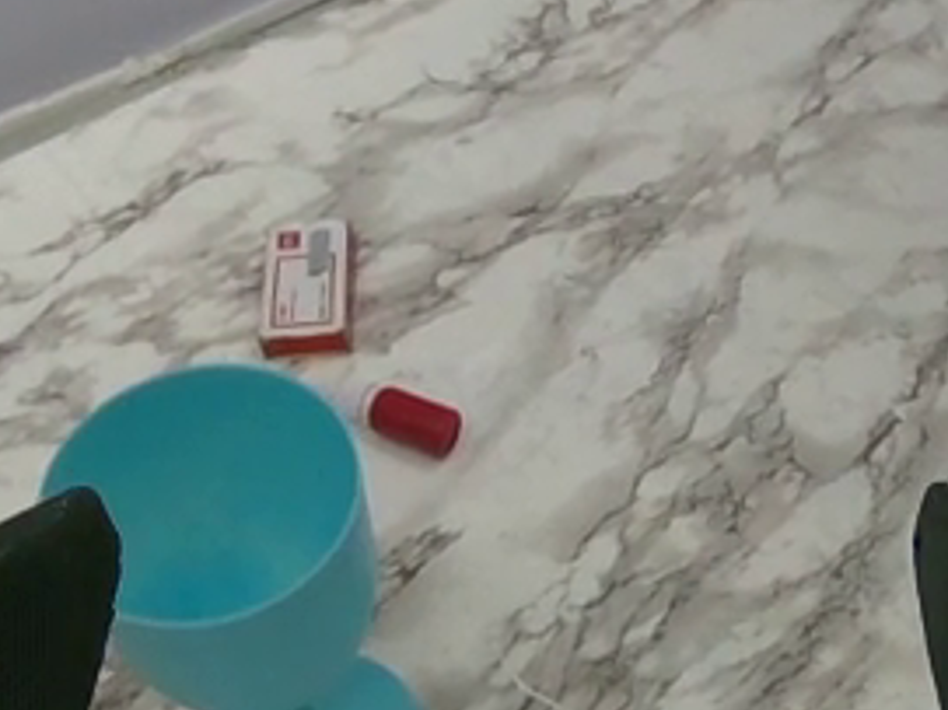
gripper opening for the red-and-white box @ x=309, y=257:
0.04 metres.
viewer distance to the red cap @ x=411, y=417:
0.55 metres.
